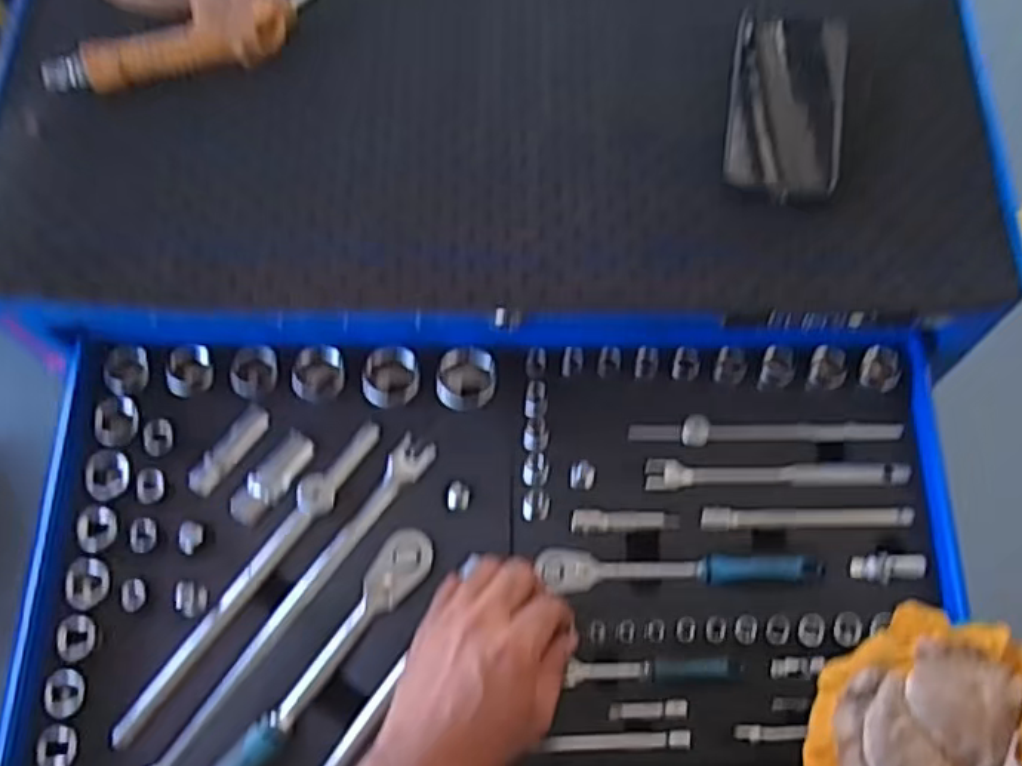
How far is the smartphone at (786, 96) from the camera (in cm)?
55.6
